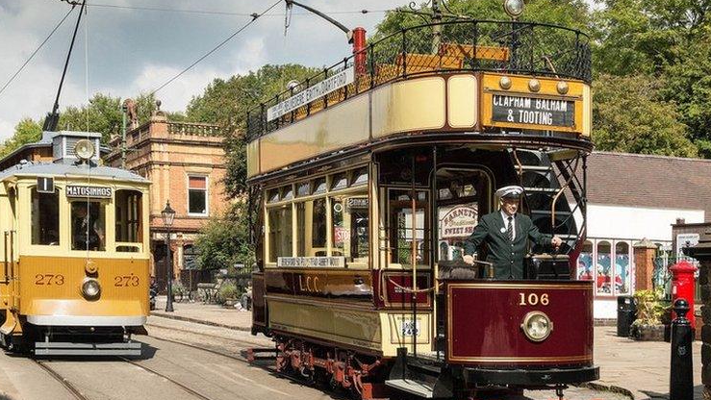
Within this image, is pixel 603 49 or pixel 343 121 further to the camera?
pixel 603 49

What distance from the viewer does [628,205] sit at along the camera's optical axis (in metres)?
31.2

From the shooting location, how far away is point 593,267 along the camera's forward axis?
30.6 meters

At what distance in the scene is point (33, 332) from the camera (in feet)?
61.4

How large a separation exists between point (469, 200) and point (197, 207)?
1759 inches

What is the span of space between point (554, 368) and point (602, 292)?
65.4ft

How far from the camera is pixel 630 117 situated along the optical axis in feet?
134

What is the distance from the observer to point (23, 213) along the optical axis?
18.1 m

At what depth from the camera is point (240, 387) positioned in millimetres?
15174

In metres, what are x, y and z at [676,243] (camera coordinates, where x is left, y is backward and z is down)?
(-7.63, -27.46, 1.04)

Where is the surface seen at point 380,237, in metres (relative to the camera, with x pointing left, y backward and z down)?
(-0.27, -12.63, 0.41)

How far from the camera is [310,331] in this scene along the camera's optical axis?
15.0 meters

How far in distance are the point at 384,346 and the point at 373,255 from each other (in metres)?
1.00

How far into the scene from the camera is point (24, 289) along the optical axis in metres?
17.8

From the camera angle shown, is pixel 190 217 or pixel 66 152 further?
pixel 190 217

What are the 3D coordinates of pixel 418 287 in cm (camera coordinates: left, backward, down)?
(-69, -1260, 97)

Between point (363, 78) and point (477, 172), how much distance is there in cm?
175

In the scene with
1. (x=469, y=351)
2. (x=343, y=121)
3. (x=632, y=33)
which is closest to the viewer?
(x=469, y=351)

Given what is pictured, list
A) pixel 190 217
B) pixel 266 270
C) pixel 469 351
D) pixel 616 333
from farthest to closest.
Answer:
pixel 190 217, pixel 616 333, pixel 266 270, pixel 469 351

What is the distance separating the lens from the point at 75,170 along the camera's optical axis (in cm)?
1857

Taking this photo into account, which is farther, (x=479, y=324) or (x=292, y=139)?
(x=292, y=139)

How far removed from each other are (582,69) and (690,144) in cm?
3146

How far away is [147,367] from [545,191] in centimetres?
782
